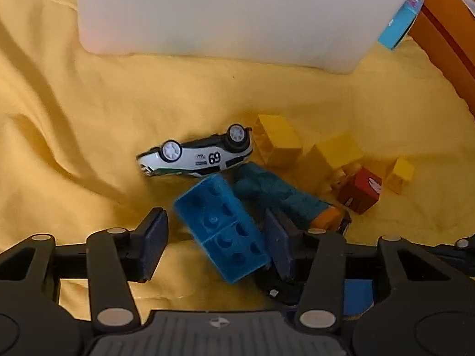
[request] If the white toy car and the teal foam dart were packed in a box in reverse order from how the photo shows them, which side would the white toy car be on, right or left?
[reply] Right.
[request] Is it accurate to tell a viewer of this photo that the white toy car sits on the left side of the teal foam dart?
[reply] Yes.
